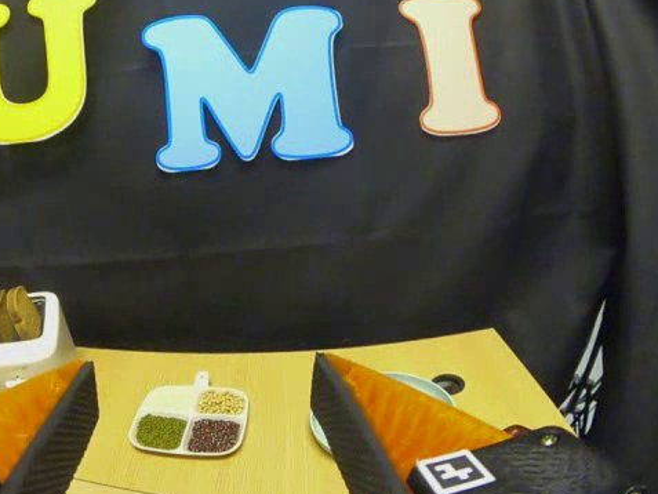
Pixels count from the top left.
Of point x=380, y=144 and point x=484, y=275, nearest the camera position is point x=380, y=144.
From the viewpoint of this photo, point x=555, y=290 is 871 millimetres away.
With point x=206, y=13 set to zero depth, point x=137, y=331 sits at 157 millimetres.
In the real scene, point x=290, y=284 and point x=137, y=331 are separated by 313 millimetres, point to point.
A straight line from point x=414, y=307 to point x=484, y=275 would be 165 millimetres long.
